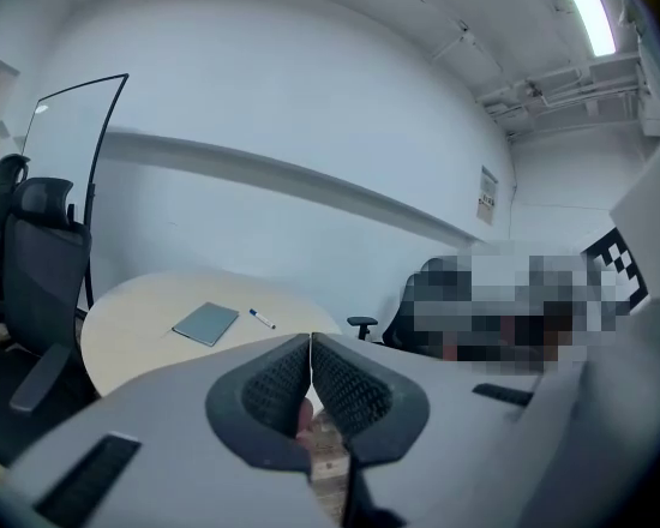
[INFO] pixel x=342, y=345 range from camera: 9.8 cm.
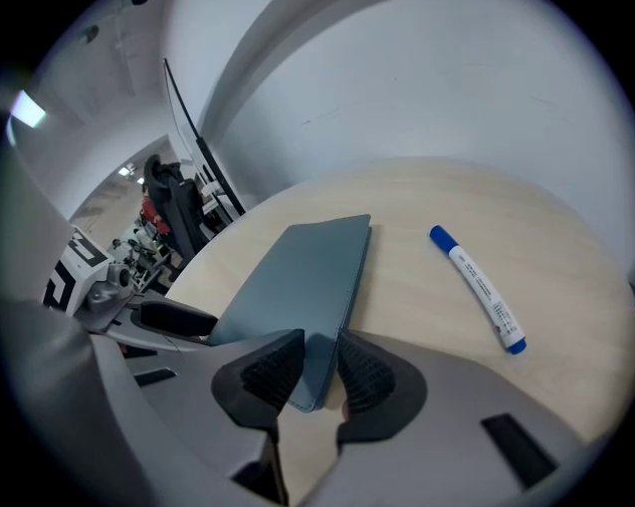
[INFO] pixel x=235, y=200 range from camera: 78.4 cm.
